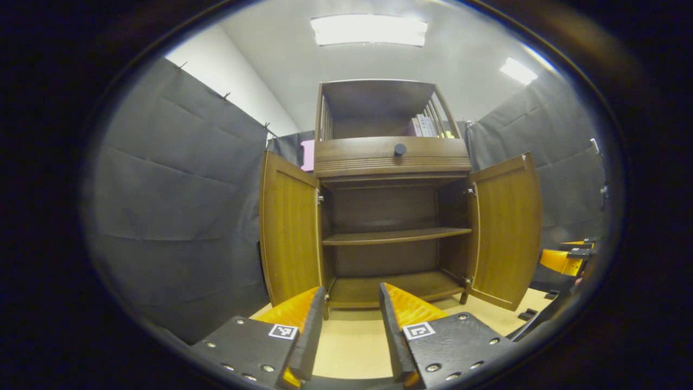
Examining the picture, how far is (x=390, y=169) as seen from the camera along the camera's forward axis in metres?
0.586

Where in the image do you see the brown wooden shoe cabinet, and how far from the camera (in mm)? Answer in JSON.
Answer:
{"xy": [392, 162], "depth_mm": 589}

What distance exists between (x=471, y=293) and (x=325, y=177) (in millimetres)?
771

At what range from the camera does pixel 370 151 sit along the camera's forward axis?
60.8 centimetres

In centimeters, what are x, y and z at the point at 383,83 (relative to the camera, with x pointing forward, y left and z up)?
(71.5, -19.9, 68.7)

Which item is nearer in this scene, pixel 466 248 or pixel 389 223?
pixel 466 248

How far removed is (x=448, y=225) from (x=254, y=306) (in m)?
1.496

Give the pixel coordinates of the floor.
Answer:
(352,346)

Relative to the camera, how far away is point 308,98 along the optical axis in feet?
8.138

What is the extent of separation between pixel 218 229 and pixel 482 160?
2065 millimetres

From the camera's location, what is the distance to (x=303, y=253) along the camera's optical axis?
1.601 ft

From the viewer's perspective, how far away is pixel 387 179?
1.971 feet

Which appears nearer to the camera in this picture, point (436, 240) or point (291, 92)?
point (436, 240)

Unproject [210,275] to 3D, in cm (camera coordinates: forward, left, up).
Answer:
(76.8, 88.2, -57.7)

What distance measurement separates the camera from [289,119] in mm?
2685

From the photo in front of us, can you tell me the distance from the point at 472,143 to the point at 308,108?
271.7 cm

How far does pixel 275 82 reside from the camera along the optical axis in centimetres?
210.5

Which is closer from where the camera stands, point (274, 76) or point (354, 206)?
point (354, 206)

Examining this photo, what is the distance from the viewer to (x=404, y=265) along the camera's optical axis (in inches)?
33.77
